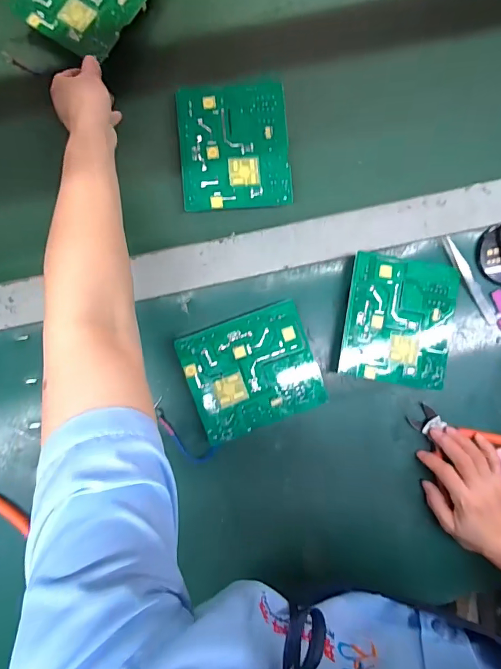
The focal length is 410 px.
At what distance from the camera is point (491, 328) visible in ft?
1.505

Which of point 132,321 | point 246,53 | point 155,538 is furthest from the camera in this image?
point 246,53

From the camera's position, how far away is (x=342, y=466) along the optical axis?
0.460 meters

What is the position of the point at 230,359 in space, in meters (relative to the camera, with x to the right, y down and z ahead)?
(-0.021, 0.026, 0.424)

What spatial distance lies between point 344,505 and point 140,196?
40.5 cm

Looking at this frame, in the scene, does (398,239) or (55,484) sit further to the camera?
(398,239)

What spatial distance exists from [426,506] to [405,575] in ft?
0.254

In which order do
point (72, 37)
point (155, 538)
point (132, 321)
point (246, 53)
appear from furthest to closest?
point (246, 53) → point (72, 37) → point (132, 321) → point (155, 538)

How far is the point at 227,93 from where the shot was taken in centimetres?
43.9

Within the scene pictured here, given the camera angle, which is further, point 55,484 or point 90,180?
point 90,180

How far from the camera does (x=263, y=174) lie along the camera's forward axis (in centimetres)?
43.8

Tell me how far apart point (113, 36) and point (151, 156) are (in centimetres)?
12.6

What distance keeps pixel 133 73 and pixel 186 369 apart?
1.086 feet

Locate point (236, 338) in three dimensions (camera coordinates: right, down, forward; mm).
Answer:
(-15, 4, 425)

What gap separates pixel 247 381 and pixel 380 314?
157mm

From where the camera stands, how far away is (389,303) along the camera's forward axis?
0.430 metres

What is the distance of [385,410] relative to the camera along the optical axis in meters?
0.451

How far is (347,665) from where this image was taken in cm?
23.2

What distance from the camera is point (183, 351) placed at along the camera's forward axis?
1.377 feet

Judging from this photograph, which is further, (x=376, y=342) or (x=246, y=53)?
(x=246, y=53)

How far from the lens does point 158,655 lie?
16.5cm

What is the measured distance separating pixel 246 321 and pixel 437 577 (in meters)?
0.338

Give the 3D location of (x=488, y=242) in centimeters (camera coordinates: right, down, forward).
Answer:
(26.3, -10.2, 45.2)
